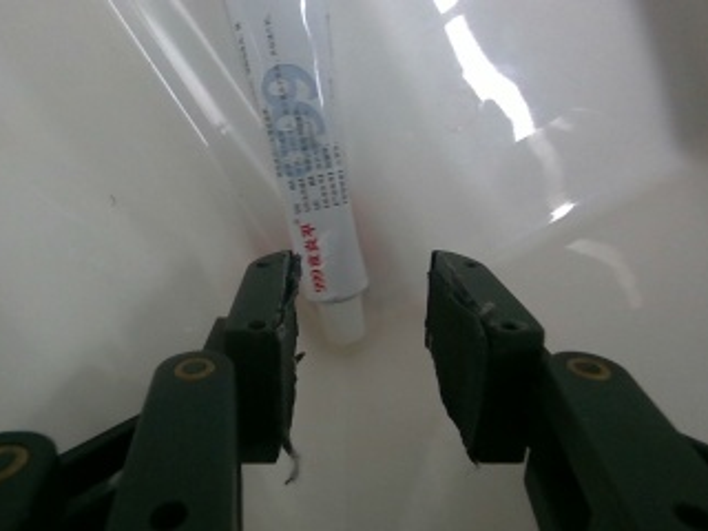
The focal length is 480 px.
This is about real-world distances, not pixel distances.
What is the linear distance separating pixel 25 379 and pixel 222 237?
0.107 meters

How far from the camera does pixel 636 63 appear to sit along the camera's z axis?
14.7cm

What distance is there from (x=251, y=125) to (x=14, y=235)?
96 mm

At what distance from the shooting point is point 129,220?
0.532 feet

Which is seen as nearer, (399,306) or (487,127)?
(487,127)

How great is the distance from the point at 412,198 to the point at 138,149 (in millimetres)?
92

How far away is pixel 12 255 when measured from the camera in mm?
168

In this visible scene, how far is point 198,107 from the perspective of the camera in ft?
0.489

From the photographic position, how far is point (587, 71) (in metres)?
0.147

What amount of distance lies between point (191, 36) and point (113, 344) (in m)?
0.116

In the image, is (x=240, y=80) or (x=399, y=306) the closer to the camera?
(x=240, y=80)

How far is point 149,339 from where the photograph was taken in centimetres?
18.0

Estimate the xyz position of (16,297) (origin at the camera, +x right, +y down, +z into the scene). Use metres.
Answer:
(-0.128, 0.012, 0.174)

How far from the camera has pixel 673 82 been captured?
0.488 ft

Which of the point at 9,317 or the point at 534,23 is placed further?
the point at 9,317

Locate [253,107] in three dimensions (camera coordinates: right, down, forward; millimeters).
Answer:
(-32, -50, 149)

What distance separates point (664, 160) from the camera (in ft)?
0.516

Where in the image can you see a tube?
(310,167)
